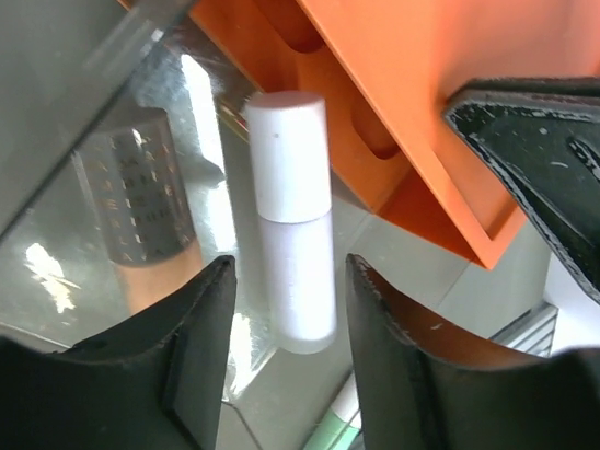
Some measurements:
Suppose the pale lavender-white tube at [289, 219] leans over sideways onto the orange tube at [145, 203]. Which side of the pale lavender-white tube at [289, 219] should be propped, right or left, camera's view?
=> Left.
In the camera's view, should the gripper head right or left to get from the pale lavender-white tube at [289, 219] to the orange tube at [145, 203]?
=> Left.
